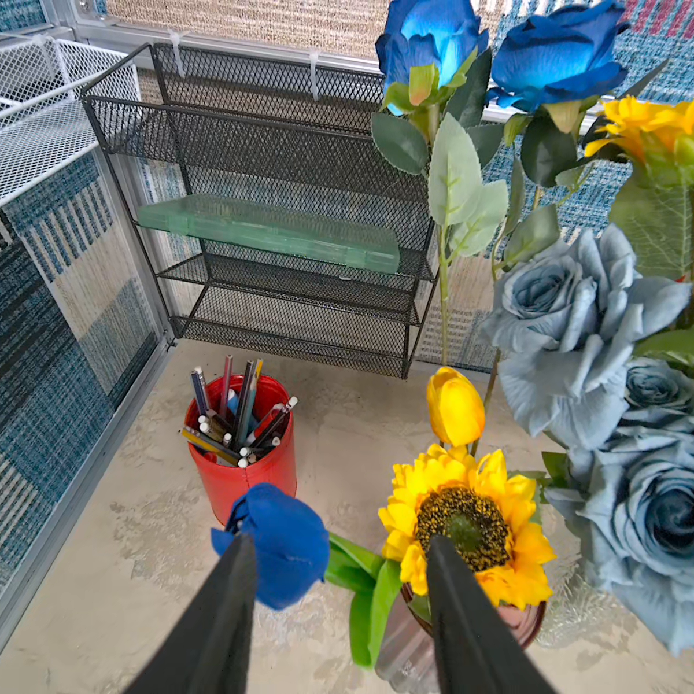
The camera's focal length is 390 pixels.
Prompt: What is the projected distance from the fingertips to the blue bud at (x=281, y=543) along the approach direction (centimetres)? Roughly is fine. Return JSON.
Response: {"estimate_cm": 2}

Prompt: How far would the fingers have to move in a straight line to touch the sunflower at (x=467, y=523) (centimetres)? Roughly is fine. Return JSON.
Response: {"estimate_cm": 15}

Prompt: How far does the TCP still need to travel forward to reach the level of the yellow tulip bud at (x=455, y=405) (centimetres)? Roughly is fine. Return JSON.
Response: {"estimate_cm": 12}

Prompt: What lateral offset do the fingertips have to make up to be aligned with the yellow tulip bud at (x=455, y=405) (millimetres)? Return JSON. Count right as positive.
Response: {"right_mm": 59}

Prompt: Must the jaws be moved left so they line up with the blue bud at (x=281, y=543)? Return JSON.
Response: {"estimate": true}

